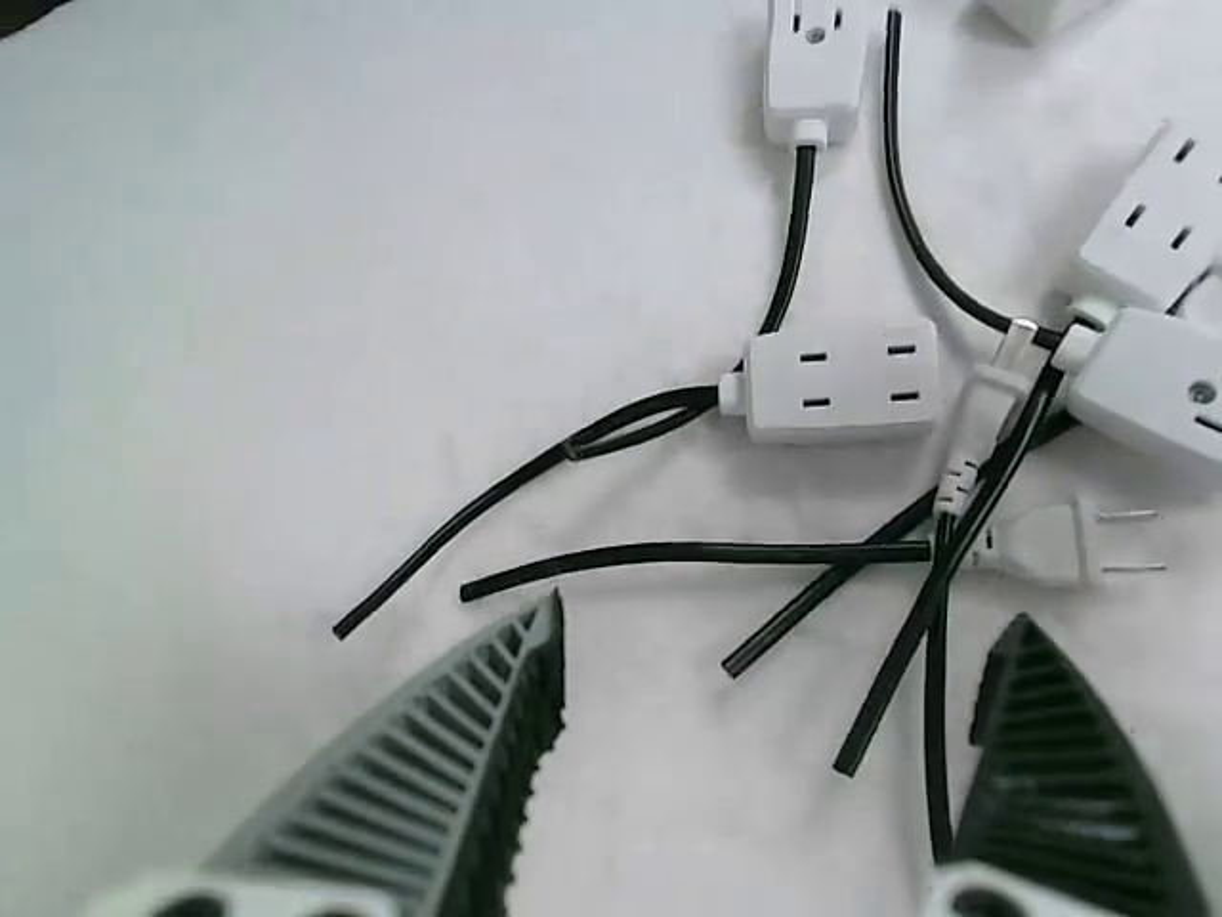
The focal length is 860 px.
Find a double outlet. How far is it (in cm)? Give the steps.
Position in the image: (841, 383)
Edge pixels: (719, 393), (938, 374)
Size in pixels = sqrt((938 - 719)^2 + (393 - 374)^2) = 220 px
True size ≈ 5.2 cm
Distance from the camera = focal length * true size / size in pixels = 860 * 5.2 / 220 = 20.3 cm
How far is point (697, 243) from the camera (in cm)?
24.5
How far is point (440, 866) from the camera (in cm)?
8.1
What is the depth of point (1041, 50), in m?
0.239
